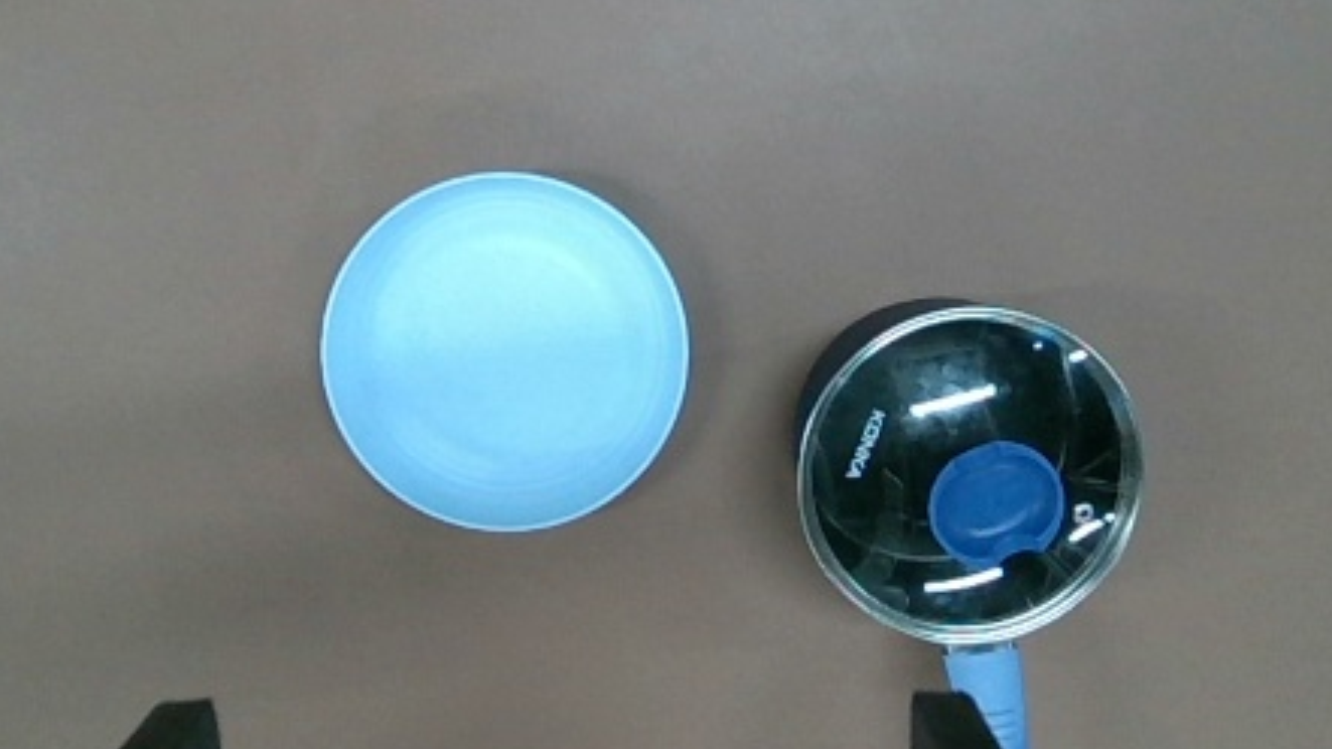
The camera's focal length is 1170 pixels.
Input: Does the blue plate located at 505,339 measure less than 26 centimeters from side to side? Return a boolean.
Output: true
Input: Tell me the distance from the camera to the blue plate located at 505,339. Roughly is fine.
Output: 66 centimeters
